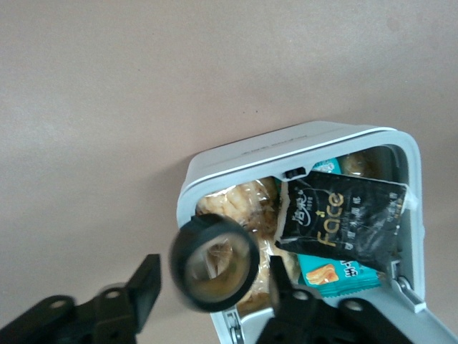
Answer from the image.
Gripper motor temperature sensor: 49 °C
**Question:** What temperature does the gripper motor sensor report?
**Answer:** 49 °C

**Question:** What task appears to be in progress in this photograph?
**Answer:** The gripper appears to be placing a ring-shaped object into, or removing it from, an open container of packaged items.

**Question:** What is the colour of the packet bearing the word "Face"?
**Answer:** Black with gold lettering

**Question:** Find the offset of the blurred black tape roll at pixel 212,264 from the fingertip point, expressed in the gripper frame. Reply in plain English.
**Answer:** 0.000 m left, 0.012 m up and 0.004 m back from the fingertips.

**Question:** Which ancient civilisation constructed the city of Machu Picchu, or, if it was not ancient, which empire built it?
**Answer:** Machu Picchu was built by the Inca Empire in the fifteenth century.

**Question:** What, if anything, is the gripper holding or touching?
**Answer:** The gripper appears to be holding a black ring-shaped object between its jaws.

